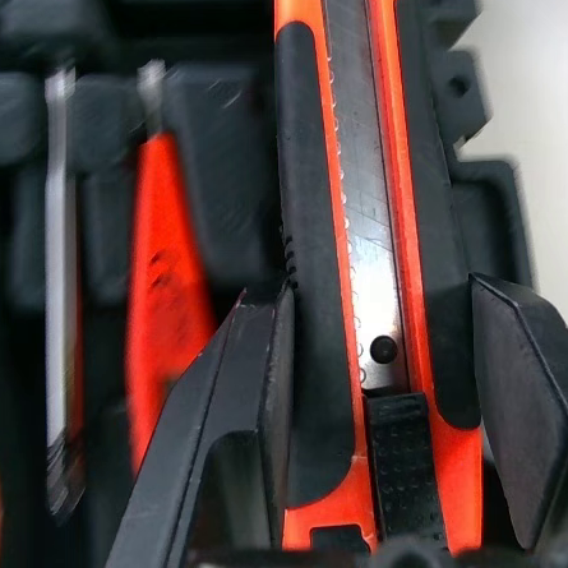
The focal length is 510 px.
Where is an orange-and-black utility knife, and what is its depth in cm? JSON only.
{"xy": [387, 449], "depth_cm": 9.3}
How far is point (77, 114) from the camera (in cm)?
10.6
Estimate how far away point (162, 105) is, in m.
0.11
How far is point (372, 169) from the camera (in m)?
0.11
